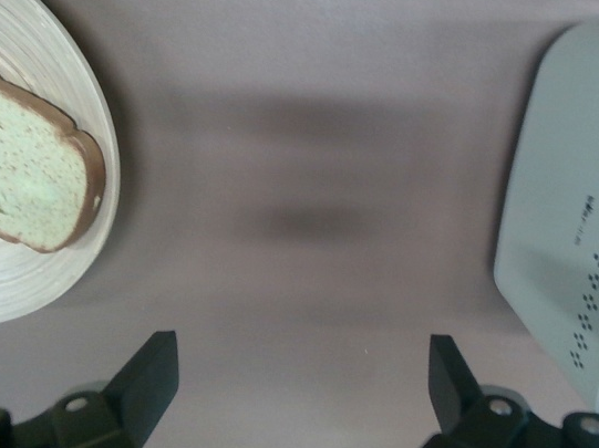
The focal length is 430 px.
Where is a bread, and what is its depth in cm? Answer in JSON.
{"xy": [41, 167], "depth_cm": 31.0}
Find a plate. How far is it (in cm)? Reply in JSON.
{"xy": [24, 42], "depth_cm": 29.8}
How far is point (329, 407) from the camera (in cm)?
43.6
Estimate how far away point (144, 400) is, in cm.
12.3
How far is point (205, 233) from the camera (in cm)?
37.5
